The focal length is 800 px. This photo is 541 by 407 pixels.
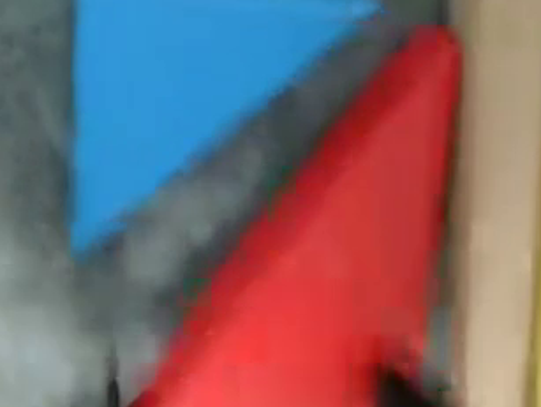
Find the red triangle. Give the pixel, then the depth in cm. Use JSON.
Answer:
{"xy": [326, 261], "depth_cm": 12.1}

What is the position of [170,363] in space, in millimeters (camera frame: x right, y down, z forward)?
(-17, 27, 131)

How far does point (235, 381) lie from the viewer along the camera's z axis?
0.123m

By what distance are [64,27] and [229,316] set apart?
0.050 m

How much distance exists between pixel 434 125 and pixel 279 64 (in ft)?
0.079

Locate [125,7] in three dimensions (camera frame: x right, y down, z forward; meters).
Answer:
(-0.020, -0.027, 0.111)

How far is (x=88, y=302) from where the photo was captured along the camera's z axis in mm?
146

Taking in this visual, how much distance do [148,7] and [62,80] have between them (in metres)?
0.021

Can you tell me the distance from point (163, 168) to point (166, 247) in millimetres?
21

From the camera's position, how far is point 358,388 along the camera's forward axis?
13.6 centimetres

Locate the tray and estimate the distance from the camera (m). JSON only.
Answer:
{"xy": [492, 67], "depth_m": 0.116}

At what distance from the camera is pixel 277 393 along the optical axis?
5.04 inches

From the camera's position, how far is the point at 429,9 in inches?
4.91

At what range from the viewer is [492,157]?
12.2 cm

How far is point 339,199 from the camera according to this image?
0.118 meters

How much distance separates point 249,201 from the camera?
0.138 meters
